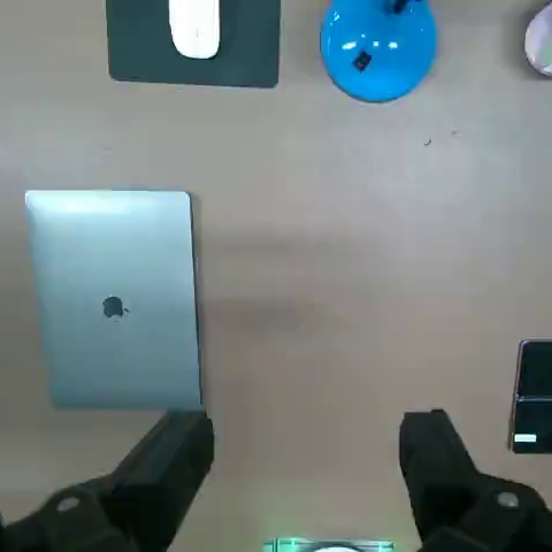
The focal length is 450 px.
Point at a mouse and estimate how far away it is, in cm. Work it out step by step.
Location: (192, 17)
Edges: (170, 29), (219, 29)
Size in pixels = 219 - 170 = 49 px
Actual size ≈ 5.6 cm
Depth = focal length · actual size / size in pixels = 450 · 5.6 / 49 = 51.4 cm
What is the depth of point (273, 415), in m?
0.631
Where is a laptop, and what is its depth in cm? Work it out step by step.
Location: (114, 255)
Edges: (107, 191), (120, 407)
Size in pixels = √((120 - 107)² + (407 - 191)²) = 216 px
Actual size ≈ 29.9 cm
Depth = focal length · actual size / size in pixels = 450 · 29.9 / 216 = 62.3 cm
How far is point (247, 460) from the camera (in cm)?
64.5
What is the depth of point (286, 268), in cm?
58.9
